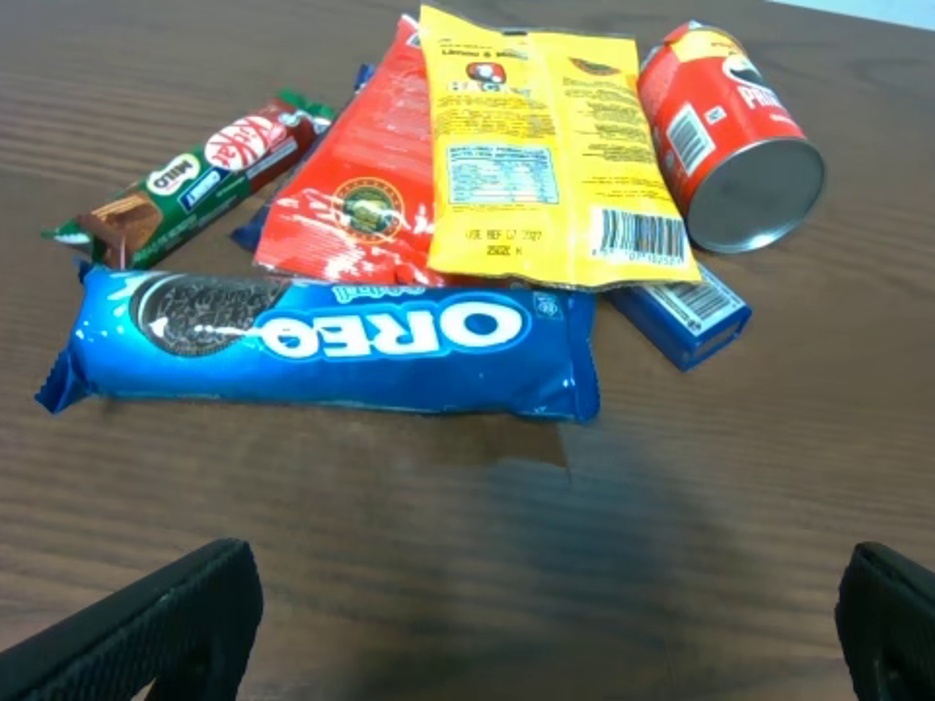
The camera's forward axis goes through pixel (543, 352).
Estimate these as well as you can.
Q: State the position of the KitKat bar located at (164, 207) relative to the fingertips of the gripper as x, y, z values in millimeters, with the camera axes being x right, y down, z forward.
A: (-158, -94, 167)
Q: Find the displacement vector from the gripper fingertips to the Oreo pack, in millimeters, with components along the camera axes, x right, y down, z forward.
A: (-115, -38, 106)
